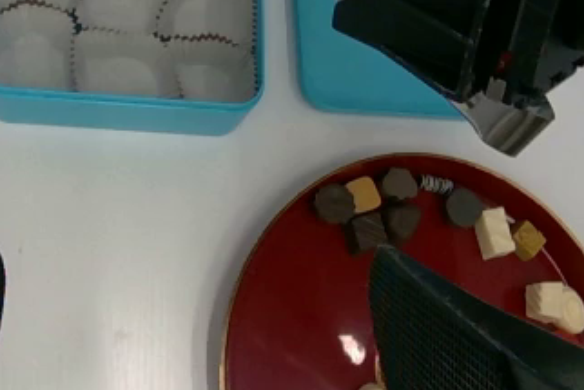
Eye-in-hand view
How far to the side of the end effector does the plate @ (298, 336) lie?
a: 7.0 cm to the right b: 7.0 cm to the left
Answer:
a
